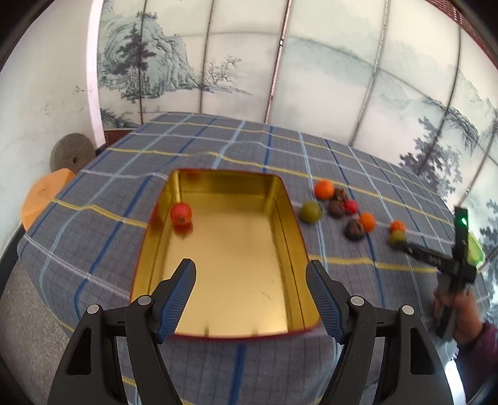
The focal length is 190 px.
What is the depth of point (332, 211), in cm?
31.8
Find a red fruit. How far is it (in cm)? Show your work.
Position in the image: (180, 214)
Opposite edges: (181, 202), (181, 225)
Size in the image = 225 - 202 = 23 px
Real size ~ 3.1 cm
Distance = focal length * real size / size in the image = 190 * 3.1 / 23 = 25.6 cm
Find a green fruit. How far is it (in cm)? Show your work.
Position in the image: (310, 212)
Opposite edges: (305, 222), (315, 202)
Size in the image = sqrt((315 - 305)**2 + (222 - 202)**2) = 22 px
Real size ~ 3.6 cm
Distance = focal length * real size / size in the image = 190 * 3.6 / 22 = 31.1 cm
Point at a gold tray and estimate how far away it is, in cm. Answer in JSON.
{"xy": [244, 245], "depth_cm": 25.4}
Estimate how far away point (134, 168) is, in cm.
34.9
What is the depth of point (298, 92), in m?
0.798
